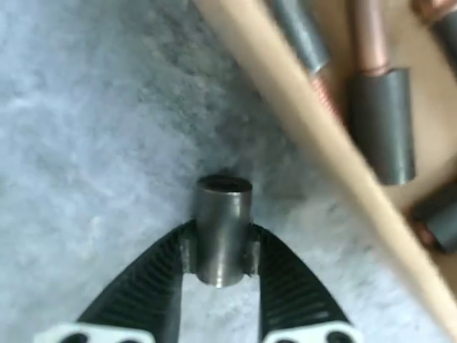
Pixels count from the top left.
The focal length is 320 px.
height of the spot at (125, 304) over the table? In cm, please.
3.6 cm

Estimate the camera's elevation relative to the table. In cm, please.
10.4 cm

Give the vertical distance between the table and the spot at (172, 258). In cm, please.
1.7 cm

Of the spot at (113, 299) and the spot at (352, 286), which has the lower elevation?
The spot at (352, 286)

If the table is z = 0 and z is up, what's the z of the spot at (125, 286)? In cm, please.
3.0 cm

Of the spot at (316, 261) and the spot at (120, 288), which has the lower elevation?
The spot at (316, 261)

